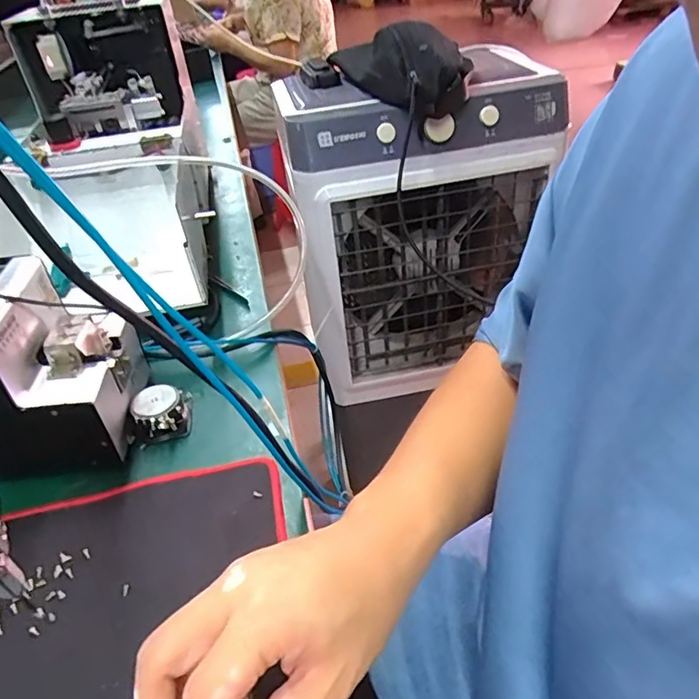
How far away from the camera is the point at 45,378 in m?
0.44

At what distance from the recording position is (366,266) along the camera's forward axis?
865 millimetres

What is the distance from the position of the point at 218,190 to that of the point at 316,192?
0.23 metres

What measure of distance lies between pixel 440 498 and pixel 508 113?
60.7 cm

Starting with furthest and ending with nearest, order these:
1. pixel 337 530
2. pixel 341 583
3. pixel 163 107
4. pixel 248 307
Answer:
pixel 163 107 > pixel 248 307 > pixel 337 530 > pixel 341 583

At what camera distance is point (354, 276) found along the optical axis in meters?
0.87

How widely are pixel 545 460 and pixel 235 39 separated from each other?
202.0 cm

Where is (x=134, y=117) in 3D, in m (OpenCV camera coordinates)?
(-0.275, -0.296, 0.698)

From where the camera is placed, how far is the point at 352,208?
79.6cm

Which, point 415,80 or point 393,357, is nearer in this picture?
point 415,80

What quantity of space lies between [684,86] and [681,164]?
36 mm

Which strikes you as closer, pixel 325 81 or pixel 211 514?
pixel 211 514

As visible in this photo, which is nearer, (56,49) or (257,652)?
(257,652)

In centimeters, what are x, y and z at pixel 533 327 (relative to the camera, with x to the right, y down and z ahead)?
(10.8, -1.3, 32.2)

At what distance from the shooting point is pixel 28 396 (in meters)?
0.42

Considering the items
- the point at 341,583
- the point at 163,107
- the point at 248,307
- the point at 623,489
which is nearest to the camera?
the point at 623,489

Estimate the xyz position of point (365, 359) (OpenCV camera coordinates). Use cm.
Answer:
(2.9, 1.7, 98.8)

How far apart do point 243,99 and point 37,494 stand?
1.85 m

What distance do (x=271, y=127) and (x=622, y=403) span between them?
6.724 ft

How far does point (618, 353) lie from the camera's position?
253 mm

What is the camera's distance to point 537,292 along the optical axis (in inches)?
12.60

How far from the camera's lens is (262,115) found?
202.1 centimetres

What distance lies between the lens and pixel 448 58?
0.72m
